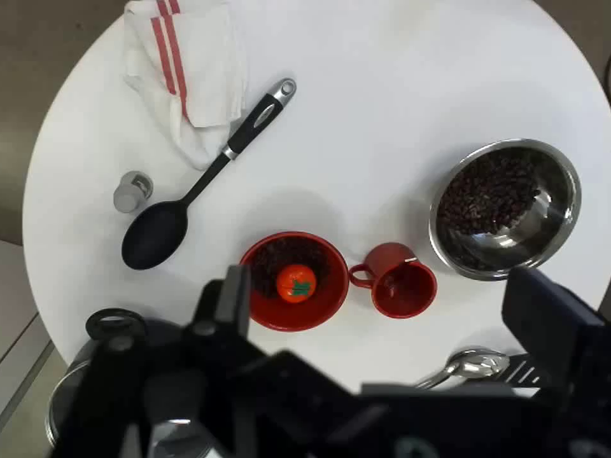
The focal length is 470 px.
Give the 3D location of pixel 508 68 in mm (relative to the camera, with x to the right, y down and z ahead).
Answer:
(269, -214, 633)

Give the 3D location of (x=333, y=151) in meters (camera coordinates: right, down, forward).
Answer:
(0.039, -0.109, 0.653)

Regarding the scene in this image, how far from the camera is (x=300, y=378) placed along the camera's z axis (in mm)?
92

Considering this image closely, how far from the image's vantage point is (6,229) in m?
1.471

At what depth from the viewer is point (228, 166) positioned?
0.651 metres

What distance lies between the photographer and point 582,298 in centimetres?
77.9

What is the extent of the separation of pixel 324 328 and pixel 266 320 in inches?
4.97

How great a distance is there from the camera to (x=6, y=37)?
4.088 feet

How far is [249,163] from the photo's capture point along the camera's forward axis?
2.138 ft

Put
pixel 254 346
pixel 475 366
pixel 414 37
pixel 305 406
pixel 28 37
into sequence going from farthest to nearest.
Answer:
pixel 28 37
pixel 475 366
pixel 414 37
pixel 254 346
pixel 305 406

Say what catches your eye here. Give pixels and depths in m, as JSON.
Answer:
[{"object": "grey shaker", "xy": [132, 192], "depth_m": 0.602}, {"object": "steel bowl", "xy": [574, 191], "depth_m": 0.642}, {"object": "towel", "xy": [207, 70], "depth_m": 0.590}, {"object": "red cup", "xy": [389, 255], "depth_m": 0.694}, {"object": "red bowl", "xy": [319, 312], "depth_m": 0.703}, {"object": "black spoon", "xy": [156, 236], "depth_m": 0.651}]

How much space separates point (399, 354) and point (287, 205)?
1.091 ft

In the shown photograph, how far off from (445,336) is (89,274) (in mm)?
582

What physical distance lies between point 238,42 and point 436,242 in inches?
14.57

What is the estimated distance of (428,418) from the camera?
0.090 meters

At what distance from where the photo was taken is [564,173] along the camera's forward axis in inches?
25.14

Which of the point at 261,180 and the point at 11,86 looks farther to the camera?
the point at 11,86

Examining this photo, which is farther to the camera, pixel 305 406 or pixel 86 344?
pixel 86 344
